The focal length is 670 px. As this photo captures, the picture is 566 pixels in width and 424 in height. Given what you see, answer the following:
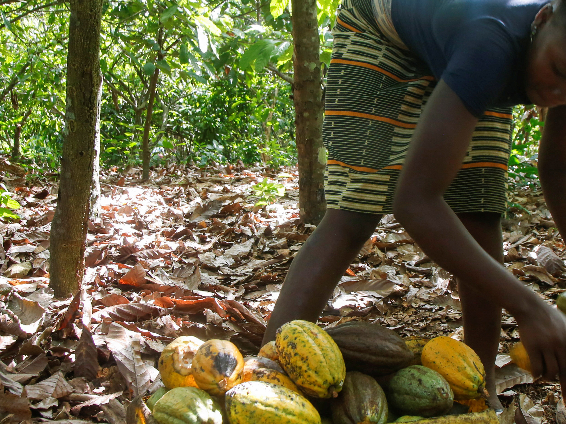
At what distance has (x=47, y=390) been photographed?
182 centimetres

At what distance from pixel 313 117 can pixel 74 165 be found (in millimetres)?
1648

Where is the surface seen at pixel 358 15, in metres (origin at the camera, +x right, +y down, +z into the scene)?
(0.21, -0.54, 1.78)

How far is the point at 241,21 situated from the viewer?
8.91 metres

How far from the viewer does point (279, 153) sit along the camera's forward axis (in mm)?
7933

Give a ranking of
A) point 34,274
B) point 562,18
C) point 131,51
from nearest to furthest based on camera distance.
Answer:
1. point 562,18
2. point 34,274
3. point 131,51

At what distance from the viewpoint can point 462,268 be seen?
1.25 m

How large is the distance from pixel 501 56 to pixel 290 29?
5.15 metres

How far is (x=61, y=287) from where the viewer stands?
228cm

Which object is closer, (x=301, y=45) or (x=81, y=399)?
(x=81, y=399)

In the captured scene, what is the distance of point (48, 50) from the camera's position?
9667 mm

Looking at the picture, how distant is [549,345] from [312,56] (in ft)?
8.15

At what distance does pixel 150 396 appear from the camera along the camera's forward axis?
4.89ft

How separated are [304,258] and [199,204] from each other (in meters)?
2.78

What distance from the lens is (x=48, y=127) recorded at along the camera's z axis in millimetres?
9791

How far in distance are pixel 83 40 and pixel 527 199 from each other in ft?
11.2

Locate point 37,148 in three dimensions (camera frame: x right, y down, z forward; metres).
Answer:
(-3.82, -1.02, 10.88)

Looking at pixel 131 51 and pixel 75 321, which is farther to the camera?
pixel 131 51

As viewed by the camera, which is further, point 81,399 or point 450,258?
point 81,399

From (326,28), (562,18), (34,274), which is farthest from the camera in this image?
(326,28)

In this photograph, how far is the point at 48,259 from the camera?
288 centimetres

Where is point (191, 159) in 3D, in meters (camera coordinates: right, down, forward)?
(-1.14, -0.68, 8.56)

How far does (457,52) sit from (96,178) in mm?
2421
